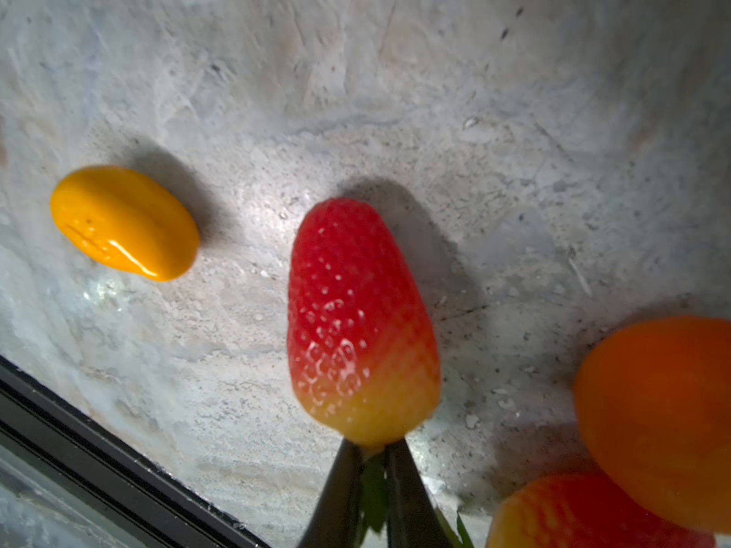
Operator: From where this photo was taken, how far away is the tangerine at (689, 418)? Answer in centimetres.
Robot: That's 6.0 cm.
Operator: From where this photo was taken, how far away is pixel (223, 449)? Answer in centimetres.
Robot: That's 13.3 cm.
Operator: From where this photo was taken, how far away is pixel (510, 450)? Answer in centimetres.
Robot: That's 10.2 cm.
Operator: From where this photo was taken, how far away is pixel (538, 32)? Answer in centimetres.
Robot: That's 6.6 cm.
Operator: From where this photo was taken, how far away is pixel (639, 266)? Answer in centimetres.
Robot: That's 7.7 cm.
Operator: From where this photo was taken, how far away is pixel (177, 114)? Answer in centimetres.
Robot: That's 8.9 cm.
